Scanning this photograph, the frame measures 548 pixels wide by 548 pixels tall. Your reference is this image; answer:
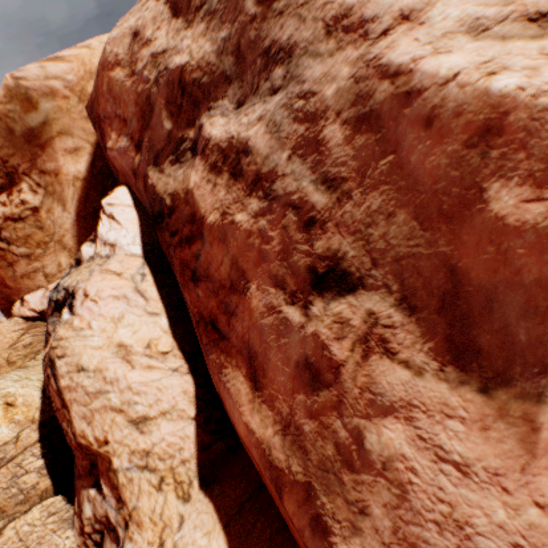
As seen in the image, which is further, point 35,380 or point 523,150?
point 35,380

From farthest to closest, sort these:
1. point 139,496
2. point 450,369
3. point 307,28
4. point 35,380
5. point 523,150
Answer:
point 35,380 → point 139,496 → point 307,28 → point 450,369 → point 523,150

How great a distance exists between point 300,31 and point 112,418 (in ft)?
9.15

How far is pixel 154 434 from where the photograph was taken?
2.97 metres

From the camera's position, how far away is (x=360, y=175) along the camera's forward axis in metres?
2.01

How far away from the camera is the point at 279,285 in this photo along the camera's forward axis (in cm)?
234

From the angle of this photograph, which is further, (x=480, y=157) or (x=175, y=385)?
(x=175, y=385)

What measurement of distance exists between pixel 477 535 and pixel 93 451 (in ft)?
8.73

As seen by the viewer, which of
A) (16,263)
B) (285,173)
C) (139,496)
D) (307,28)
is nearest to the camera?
(285,173)

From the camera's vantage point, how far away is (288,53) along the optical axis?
2616 mm

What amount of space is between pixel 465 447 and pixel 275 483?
104cm

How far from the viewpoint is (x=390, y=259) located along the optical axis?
1.85 m

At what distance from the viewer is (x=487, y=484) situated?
1.42 metres

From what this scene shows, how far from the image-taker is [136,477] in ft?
9.51

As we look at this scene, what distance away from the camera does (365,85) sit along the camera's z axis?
205 centimetres

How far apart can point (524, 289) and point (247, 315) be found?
148 cm

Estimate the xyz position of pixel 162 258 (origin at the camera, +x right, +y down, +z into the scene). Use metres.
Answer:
(-1.01, -0.14, 3.76)

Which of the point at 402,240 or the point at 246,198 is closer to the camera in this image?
the point at 402,240

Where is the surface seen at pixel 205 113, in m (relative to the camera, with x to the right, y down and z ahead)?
(-0.52, -1.17, 3.21)

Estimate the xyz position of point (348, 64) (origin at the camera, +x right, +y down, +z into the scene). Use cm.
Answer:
(34, -100, 220)

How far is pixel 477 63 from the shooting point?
1.68 metres

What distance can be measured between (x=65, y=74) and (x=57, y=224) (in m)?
1.84

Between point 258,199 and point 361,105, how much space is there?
74cm
